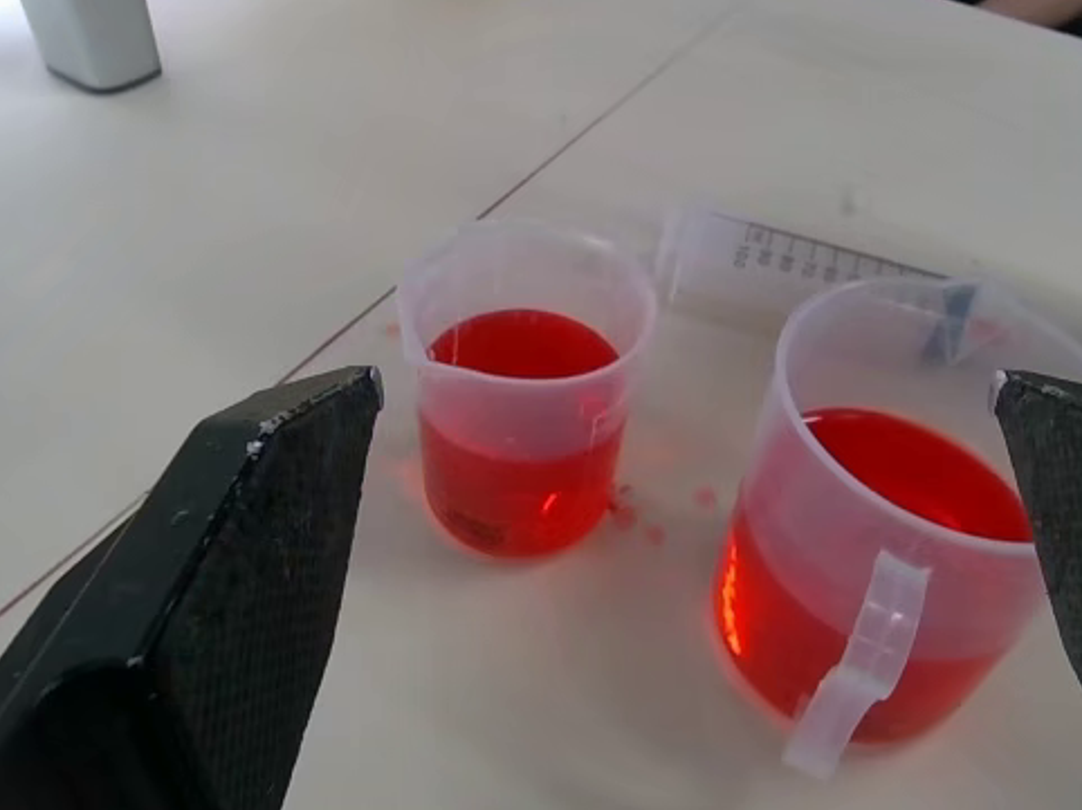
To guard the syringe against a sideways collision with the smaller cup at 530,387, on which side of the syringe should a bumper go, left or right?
left
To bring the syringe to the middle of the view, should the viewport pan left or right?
right
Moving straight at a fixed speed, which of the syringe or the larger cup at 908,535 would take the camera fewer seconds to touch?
the larger cup
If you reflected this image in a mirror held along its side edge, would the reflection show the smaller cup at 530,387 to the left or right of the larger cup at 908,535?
right
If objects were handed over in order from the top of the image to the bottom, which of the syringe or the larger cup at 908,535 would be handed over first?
the syringe
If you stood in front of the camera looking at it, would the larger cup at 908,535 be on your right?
no
